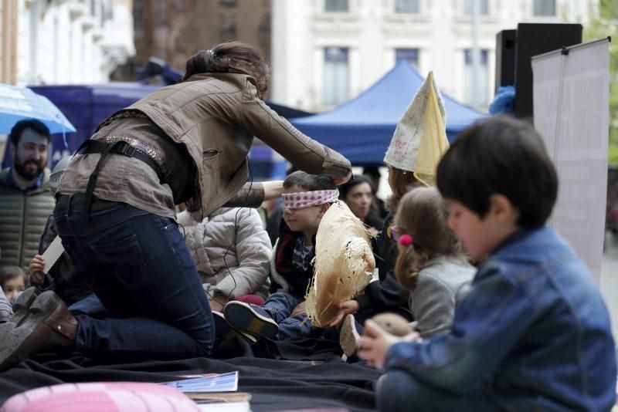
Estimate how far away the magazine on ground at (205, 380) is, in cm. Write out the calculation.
Opposite edges: (162, 384), (238, 376)
True size ≈ 29.6 cm
Apparent size = √((238 - 162)² + (384 - 376)²) = 76 px
Focal length ≈ 1020 px
Depth = focal length · true size / apparent size = 1020 · 29.6 / 76 = 397.3 cm
